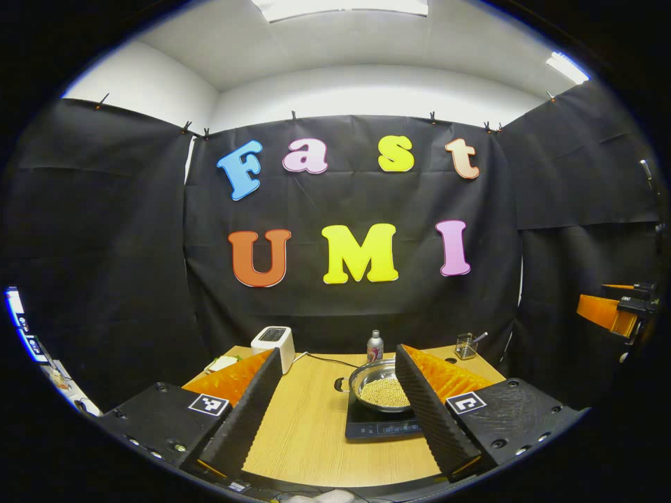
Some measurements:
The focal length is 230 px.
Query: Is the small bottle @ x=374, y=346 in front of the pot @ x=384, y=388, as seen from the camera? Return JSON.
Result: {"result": false}
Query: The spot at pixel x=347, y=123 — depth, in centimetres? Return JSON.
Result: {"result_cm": 102.8}
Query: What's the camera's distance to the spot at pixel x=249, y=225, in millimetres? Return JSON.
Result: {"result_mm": 1002}
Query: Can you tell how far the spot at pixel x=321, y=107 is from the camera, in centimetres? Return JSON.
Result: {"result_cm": 107.3}
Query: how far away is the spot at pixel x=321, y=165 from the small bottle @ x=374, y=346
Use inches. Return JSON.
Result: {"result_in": 36.2}
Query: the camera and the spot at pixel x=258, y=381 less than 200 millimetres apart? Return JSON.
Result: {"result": true}
